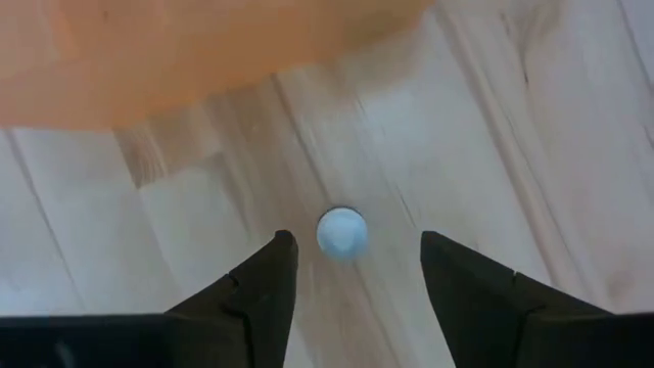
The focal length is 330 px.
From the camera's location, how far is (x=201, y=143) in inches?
5.85

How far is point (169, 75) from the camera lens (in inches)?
5.84

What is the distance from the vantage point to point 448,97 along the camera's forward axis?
146mm

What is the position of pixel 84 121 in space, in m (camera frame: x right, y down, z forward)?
(-0.111, -0.030, 0.150)

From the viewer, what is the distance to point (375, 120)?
146mm

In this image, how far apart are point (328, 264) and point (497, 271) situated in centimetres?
8.1

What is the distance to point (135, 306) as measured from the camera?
5.81 inches

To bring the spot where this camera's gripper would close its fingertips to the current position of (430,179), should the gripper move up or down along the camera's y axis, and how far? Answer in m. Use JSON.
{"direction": "up", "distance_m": 0.022}

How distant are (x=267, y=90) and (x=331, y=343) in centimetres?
11.5

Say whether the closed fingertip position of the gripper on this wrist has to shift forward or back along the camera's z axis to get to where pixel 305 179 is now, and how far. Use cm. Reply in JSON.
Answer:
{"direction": "forward", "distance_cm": 3.8}

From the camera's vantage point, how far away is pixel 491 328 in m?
0.07

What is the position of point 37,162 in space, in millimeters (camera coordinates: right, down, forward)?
(-133, -11, 151)

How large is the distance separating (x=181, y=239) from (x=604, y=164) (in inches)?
7.42

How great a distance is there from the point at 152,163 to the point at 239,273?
9.9 cm

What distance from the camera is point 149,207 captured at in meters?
0.15

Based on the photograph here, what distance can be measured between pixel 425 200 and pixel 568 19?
101 mm

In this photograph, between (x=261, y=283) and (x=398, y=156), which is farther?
(x=398, y=156)

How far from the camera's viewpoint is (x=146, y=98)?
0.487ft

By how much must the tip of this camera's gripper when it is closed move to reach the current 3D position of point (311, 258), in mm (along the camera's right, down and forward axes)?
(-18, 13, 37)

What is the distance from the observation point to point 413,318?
0.14 meters

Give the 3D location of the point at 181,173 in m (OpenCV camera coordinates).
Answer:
(-0.066, -0.006, 0.149)

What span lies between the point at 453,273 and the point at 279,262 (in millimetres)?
43

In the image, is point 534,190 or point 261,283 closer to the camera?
point 261,283

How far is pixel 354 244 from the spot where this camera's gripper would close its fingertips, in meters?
0.005
